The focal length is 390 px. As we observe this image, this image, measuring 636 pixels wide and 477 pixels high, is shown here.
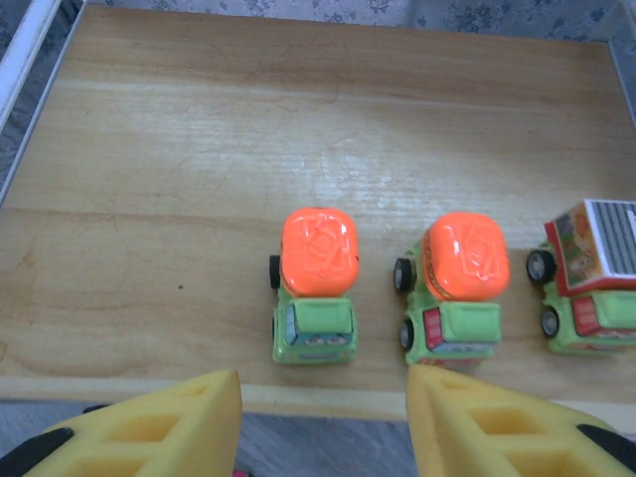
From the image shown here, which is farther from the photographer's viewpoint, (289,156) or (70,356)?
(289,156)

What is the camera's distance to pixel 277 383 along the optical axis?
0.461 ft

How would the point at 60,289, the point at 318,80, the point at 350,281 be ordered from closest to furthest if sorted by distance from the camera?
1. the point at 350,281
2. the point at 60,289
3. the point at 318,80

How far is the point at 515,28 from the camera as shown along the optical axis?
45.4 cm

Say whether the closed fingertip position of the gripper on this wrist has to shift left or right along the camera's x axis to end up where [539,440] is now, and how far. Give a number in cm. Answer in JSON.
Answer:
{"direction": "right", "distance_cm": 3.3}

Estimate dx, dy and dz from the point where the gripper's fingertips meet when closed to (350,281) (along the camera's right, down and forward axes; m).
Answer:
(0.009, -0.022, 0.030)

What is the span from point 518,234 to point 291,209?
3.89 inches

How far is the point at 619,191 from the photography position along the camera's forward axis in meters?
0.178

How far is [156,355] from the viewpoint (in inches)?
5.61

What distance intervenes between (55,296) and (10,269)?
0.90 inches

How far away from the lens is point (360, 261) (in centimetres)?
16.0

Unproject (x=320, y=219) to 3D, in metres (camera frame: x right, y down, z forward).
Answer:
(0.000, -0.006, 0.127)

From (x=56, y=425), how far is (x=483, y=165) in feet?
0.590

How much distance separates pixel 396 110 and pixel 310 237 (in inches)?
3.94

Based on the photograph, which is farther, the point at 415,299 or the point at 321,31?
the point at 321,31

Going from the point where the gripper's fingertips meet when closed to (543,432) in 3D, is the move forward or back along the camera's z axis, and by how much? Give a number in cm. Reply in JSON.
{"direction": "back", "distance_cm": 3.2}

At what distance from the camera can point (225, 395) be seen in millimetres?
81

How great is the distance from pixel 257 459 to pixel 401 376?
352 mm

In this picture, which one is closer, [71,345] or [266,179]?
[71,345]

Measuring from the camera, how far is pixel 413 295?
5.59 inches

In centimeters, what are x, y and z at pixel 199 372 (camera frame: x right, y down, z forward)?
(-4.4, 4.9, 14.1)

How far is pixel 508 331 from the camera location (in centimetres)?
15.1

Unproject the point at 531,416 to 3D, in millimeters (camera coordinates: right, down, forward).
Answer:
(37, 31, 67)

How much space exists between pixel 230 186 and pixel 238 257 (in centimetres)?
3.4

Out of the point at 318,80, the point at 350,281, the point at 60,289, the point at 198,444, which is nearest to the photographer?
the point at 198,444

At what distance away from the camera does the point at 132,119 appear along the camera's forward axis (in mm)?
183

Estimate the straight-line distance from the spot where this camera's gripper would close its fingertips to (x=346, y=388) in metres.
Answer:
0.052
